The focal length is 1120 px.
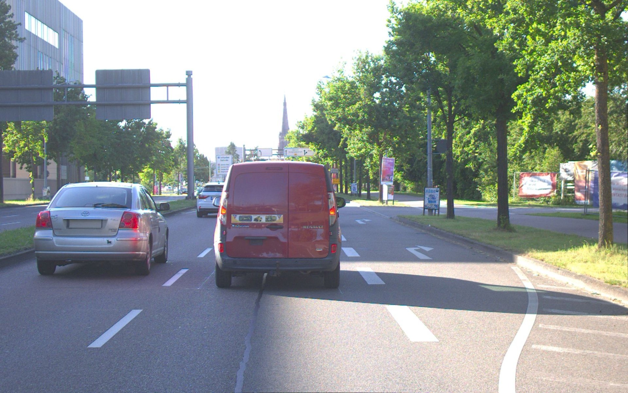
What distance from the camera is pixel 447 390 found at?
8.32m

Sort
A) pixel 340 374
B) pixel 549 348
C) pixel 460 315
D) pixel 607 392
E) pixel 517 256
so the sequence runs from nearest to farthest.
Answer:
pixel 607 392, pixel 340 374, pixel 549 348, pixel 460 315, pixel 517 256

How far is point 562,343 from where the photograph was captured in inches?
417

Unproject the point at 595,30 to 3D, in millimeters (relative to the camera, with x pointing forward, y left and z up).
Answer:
(19087, -4827, 2731)

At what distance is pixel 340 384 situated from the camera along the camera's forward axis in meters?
8.38

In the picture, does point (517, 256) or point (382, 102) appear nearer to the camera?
point (517, 256)

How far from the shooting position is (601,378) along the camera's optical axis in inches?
338

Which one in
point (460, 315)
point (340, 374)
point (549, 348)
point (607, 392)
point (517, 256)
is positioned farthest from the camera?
point (517, 256)

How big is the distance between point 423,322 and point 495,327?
796 millimetres

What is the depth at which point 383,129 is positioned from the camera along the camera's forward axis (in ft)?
219

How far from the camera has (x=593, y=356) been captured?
9.78 metres

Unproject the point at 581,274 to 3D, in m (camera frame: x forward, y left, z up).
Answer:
(16.98, -4.09, -1.24)

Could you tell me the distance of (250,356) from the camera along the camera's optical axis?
9623mm

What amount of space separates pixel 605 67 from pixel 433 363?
596 inches

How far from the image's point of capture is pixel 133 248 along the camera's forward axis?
16.2 m

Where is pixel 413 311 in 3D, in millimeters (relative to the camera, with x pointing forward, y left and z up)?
(13027, -1185, -1369)

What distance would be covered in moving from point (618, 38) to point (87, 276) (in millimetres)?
9763

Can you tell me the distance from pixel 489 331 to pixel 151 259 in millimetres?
7014

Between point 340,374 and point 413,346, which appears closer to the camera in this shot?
point 340,374

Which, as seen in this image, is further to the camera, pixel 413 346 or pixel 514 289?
pixel 514 289

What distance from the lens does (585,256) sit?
19.7m

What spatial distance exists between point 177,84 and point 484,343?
5771 centimetres

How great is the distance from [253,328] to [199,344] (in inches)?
52.5
